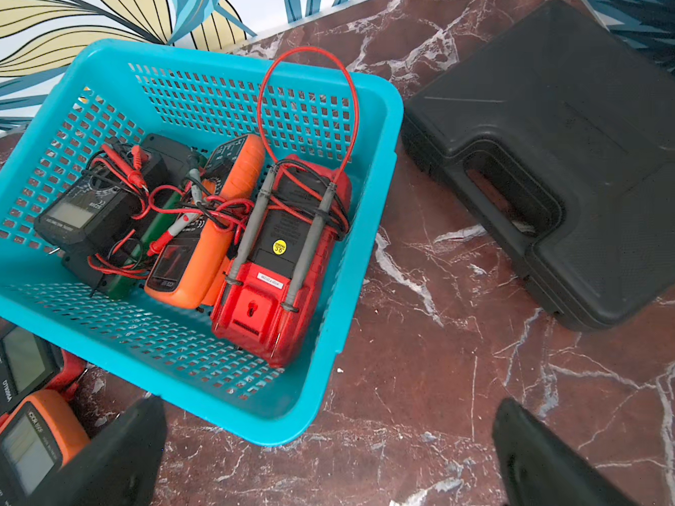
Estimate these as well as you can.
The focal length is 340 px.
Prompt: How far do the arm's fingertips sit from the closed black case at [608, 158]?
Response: It's 0.296 m.

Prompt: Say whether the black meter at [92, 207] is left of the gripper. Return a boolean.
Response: True

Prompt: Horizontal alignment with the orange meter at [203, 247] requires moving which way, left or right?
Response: My answer: left.

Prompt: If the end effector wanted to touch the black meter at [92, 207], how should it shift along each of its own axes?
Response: The TCP reaches the black meter at [92, 207] after a tool-frame translation of 0.218 m to the left, 0.043 m down and 0.227 m forward.

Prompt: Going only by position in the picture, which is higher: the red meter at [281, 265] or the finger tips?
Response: In the picture, the red meter at [281, 265] appears higher than the finger tips.

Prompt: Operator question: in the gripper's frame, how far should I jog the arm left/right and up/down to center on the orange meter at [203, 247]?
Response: It's 0.107 m to the left and 0.065 m down.

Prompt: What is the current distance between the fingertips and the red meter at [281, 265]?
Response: Distance is 0.210 m.

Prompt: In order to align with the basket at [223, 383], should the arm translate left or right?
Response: Pretty sure it's left.

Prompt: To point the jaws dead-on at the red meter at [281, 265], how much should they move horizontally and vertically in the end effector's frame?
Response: In the tool frame, pointing the fingers straight at the red meter at [281, 265] calls for a shift of 0.038 m to the left and 0.079 m down.

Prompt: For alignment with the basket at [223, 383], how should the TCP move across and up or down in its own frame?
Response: In gripper coordinates, pointing the fingers straight at the basket at [223, 383] calls for a shift of 0.072 m to the left and 0.118 m down.

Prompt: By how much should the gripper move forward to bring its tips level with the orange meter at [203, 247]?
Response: 0.195 m ahead.

